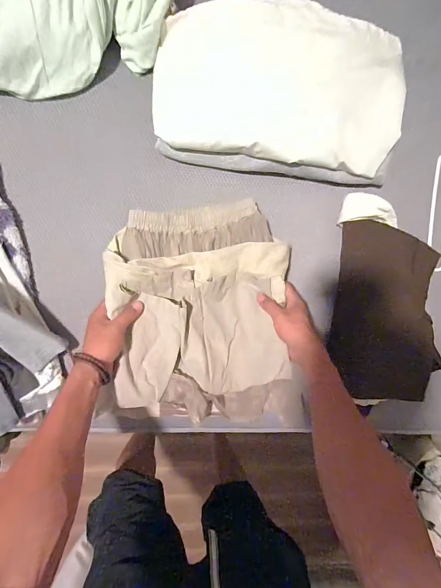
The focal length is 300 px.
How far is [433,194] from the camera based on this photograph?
615mm

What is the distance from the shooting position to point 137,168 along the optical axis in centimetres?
62.5

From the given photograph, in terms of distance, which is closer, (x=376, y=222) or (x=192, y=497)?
(x=376, y=222)

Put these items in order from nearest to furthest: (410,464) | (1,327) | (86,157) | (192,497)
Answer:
(1,327)
(86,157)
(410,464)
(192,497)

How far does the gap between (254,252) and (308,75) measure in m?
0.309

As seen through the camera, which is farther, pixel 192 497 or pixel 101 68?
pixel 192 497

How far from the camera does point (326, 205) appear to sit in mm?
579

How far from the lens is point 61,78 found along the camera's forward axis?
0.501m

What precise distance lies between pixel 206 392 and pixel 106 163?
20.02 inches

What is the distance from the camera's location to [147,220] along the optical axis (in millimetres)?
523

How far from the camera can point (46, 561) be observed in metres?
0.299

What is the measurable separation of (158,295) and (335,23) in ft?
1.773

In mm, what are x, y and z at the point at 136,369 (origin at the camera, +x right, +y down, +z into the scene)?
(-143, 128, 504)

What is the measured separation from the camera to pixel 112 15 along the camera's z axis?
0.478 m

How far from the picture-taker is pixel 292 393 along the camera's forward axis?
0.577 metres

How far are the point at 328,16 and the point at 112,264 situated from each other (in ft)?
1.780

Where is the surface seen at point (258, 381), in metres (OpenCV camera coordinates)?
(0.072, 0.165, 0.560)

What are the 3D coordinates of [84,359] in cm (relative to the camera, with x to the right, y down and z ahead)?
(-19.9, 9.5, 43.3)

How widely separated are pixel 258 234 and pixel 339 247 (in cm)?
17.8

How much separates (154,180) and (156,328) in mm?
327

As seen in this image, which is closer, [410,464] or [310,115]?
[310,115]

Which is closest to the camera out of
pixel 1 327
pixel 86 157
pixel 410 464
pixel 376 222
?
pixel 1 327

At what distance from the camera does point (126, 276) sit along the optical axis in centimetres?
48.9
